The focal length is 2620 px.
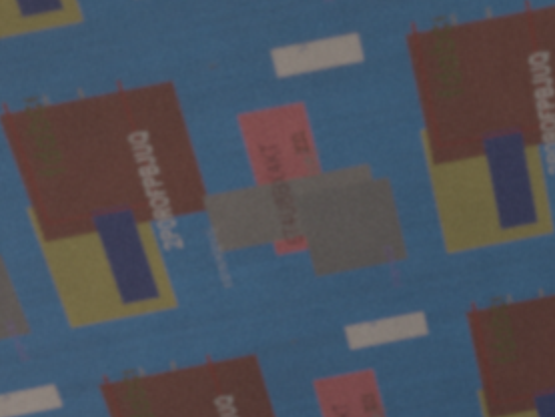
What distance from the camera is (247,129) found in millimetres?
374

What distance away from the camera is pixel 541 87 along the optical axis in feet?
1.22

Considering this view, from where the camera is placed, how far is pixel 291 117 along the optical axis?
0.37 metres

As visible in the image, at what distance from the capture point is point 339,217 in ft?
1.27

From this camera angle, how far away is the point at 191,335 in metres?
0.40

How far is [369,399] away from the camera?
16.38 inches

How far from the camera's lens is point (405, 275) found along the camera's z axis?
39.7cm
